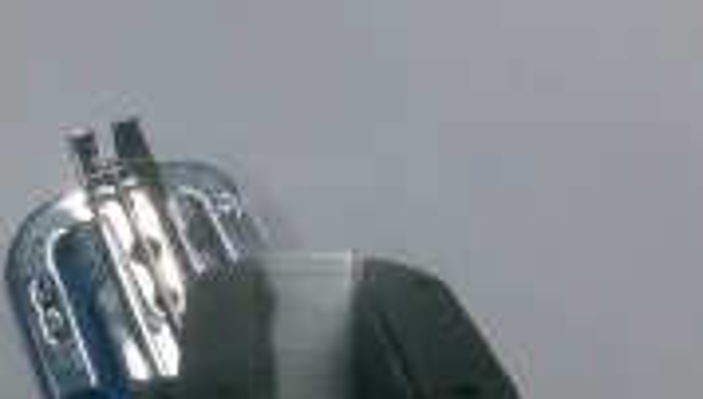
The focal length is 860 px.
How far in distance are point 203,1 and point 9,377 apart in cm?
12.0

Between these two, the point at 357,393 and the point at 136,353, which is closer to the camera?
the point at 357,393

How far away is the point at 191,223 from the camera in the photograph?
0.584 feet

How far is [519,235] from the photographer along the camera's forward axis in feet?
0.694

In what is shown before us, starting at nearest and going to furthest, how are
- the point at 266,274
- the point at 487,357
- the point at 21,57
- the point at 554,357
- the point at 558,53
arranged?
1. the point at 487,357
2. the point at 266,274
3. the point at 554,357
4. the point at 21,57
5. the point at 558,53

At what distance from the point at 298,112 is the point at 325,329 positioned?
0.130 meters

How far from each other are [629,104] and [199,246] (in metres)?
0.125

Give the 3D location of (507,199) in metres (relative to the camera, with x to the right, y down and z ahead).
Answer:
(0.037, 0.000, 0.217)

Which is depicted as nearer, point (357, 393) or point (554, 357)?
point (357, 393)

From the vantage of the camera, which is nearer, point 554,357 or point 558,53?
point 554,357

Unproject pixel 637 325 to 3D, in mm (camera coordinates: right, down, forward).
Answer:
(63, 29, 202)

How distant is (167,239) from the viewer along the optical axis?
0.162 meters

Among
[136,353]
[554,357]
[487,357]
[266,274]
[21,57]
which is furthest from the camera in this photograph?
[21,57]

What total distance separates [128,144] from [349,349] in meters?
0.083

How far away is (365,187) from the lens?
0.214m

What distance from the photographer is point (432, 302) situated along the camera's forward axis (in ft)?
0.312

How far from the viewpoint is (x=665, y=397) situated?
0.632ft

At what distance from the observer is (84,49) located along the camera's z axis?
0.228 metres

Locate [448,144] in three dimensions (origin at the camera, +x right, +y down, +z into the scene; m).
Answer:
(0.023, -0.013, 0.224)

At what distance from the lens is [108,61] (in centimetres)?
22.7

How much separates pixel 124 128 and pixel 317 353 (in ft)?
0.276

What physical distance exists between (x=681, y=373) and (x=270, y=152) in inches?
4.21

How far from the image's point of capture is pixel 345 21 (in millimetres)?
244
